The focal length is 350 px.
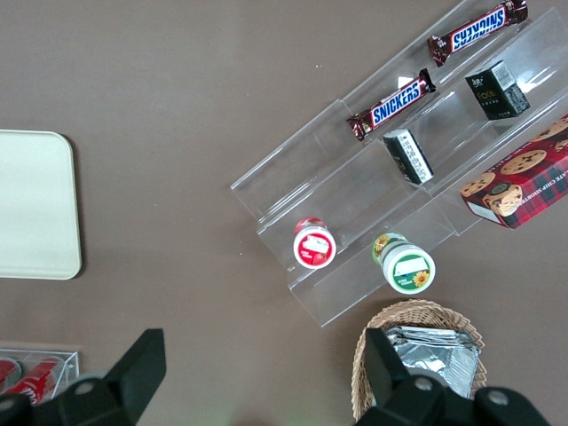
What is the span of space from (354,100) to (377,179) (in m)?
0.13

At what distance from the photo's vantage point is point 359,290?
53.9 centimetres

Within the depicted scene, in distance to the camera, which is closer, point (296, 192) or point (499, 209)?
point (499, 209)

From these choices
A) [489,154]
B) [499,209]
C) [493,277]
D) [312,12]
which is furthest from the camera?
[493,277]

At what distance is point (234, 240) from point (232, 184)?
98 millimetres

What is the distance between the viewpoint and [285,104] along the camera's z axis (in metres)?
0.56

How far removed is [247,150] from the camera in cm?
57.5

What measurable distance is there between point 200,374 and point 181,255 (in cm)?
23.1

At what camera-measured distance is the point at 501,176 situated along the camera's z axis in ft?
1.25

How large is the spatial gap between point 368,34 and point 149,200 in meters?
0.44

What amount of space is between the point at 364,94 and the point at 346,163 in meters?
0.11

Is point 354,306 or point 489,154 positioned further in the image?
point 354,306

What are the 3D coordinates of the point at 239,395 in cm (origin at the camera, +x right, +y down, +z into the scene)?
(-9.4, 34.6, 66.1)

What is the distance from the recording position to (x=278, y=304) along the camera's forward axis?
0.63 metres

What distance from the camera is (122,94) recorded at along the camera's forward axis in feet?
1.83

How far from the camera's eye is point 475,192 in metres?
0.41

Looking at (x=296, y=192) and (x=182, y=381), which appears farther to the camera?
(x=182, y=381)

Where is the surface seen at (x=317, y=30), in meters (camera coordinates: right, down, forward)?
(0.042, -0.275, 0.540)

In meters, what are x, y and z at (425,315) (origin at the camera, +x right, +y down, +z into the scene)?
(0.232, 0.180, 0.604)

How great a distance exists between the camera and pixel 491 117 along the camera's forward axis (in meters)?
0.49

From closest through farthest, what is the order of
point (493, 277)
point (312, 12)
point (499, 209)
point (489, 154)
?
point (499, 209) < point (489, 154) < point (312, 12) < point (493, 277)

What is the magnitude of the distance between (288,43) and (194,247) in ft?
1.20

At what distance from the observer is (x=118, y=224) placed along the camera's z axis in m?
0.60
